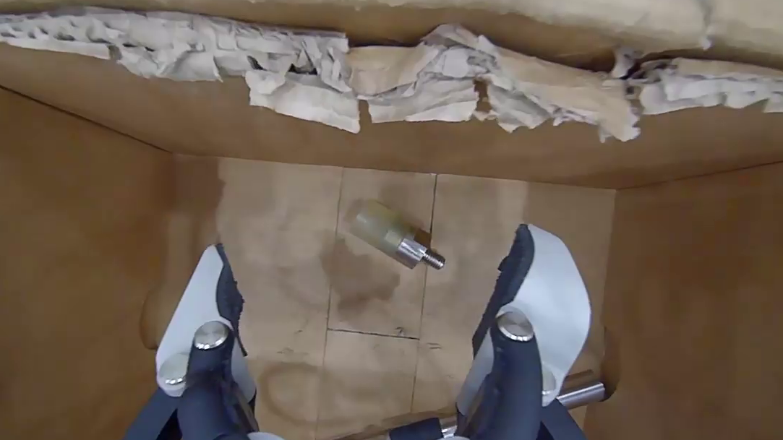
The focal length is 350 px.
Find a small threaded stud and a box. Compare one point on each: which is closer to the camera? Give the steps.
Small threaded stud: at (391, 235), depth ≈ 21.1 cm
Box: at (60, 266), depth ≈ 14.5 cm
Compare the depths: 14.5 < 21.1
Closer: box
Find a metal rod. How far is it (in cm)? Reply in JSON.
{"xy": [583, 391], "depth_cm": 20.8}
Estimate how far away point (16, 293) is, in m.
0.126
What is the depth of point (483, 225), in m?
0.220
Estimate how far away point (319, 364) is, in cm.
22.6
